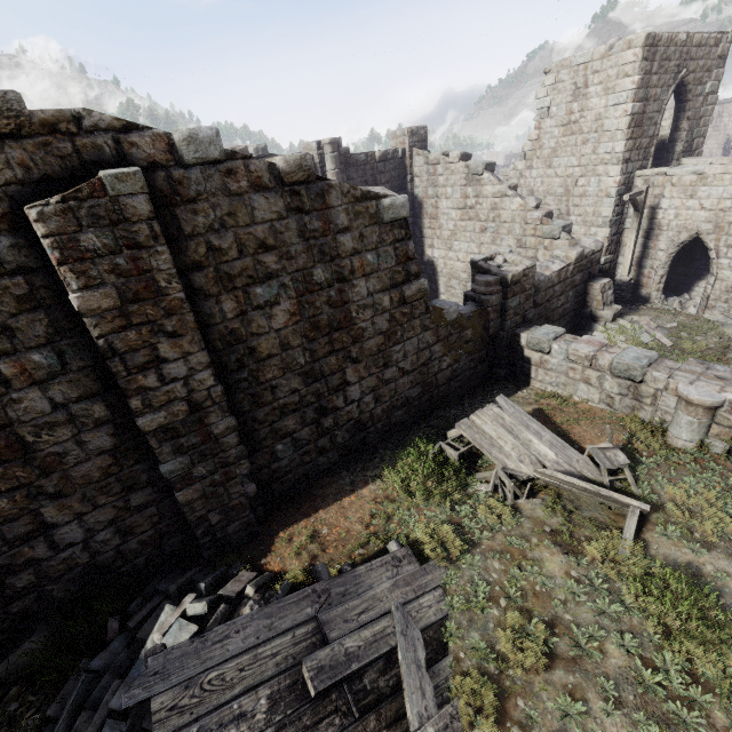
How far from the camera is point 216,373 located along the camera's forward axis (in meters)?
6.55

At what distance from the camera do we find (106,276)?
485cm

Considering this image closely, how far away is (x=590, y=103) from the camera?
1530 centimetres

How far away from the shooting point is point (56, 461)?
5.56 metres

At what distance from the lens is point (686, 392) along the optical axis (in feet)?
24.5

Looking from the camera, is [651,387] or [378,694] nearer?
[378,694]

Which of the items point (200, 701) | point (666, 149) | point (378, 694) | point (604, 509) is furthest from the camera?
point (666, 149)

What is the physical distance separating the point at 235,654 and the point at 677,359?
535 inches

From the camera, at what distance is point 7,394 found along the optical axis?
4.95 metres

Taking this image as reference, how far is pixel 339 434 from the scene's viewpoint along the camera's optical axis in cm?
880

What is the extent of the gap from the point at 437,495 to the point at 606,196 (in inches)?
626

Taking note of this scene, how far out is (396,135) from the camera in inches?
709

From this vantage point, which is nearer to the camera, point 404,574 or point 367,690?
point 367,690

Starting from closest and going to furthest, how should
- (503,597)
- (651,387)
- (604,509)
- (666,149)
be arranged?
1. (503,597)
2. (604,509)
3. (651,387)
4. (666,149)

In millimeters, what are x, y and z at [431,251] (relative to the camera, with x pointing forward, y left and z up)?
(19156, -3442, 6016)

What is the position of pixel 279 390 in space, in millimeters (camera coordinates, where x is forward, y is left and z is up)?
(7441, 1756, -500)

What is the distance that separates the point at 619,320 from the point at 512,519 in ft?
34.1

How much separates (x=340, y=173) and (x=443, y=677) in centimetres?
1691

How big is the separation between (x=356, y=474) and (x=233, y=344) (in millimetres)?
4311

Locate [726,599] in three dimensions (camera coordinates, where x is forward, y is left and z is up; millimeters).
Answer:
(5250, -5176, -3355)

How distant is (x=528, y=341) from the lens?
10586 mm

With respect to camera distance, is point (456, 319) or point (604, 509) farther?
point (456, 319)

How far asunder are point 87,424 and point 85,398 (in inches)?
17.3
